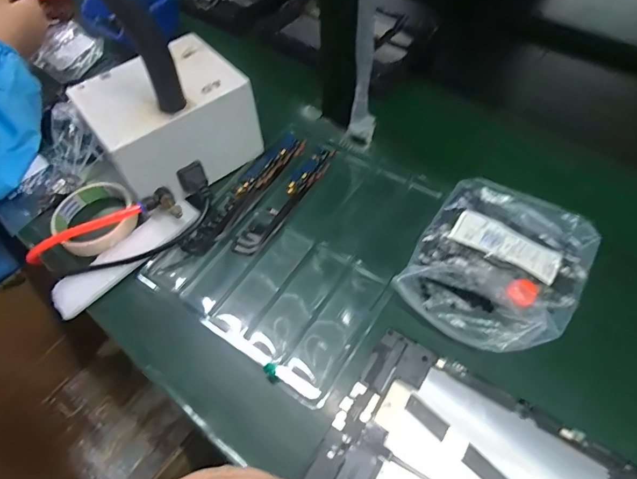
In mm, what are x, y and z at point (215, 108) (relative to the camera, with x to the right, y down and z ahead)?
(-106, -134, 417)

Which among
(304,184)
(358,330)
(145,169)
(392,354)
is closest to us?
(392,354)

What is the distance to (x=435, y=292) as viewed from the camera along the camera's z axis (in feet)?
1.289

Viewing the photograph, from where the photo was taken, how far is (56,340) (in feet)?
2.603

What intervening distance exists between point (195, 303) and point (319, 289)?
0.120 metres

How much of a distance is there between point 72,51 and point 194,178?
1.374 ft

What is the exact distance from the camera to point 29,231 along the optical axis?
476mm

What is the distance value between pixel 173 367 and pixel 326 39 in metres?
0.368

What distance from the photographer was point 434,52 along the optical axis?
99.1cm

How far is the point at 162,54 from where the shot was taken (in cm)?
36.8

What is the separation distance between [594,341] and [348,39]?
513mm

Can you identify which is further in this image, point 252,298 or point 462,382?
point 252,298

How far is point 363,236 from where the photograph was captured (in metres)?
0.432

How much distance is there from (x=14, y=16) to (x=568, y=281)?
2.495ft

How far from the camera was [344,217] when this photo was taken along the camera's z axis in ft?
1.464

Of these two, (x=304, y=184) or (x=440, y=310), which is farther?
(x=304, y=184)

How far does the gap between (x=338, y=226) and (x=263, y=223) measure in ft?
0.267

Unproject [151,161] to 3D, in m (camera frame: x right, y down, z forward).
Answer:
(-0.169, -0.079, 0.411)

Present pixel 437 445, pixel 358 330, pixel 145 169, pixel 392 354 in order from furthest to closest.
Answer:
pixel 145 169, pixel 358 330, pixel 392 354, pixel 437 445

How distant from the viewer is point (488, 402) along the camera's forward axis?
0.318m

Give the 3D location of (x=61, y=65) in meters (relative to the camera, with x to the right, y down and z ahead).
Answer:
(-0.418, -0.282, 0.650)

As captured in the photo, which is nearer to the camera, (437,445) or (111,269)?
(437,445)

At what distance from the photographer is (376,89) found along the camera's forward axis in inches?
22.72
